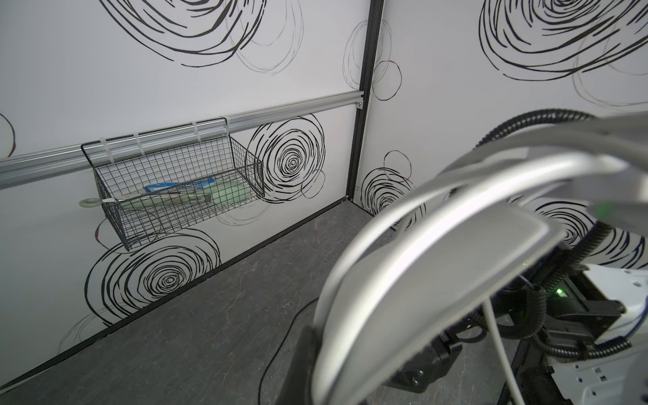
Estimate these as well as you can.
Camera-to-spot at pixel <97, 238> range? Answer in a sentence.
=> The depth of the spot at pixel <97, 238> is 51 centimetres.
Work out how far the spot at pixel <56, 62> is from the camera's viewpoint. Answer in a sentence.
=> Looking through the camera, the spot at pixel <56, 62> is about 36 centimetres away.
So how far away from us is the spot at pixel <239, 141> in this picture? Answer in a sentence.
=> The image puts the spot at pixel <239, 141> at a depth of 63 centimetres.
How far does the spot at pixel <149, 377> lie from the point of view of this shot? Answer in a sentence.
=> Seen from the camera, the spot at pixel <149, 377> lies at a depth of 50 centimetres.
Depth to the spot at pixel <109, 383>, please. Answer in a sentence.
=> In camera coordinates, the spot at pixel <109, 383> has a depth of 49 centimetres.
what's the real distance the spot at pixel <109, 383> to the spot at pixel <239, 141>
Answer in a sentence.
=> Between the spot at pixel <109, 383> and the spot at pixel <239, 141>, the distance is 59 centimetres.
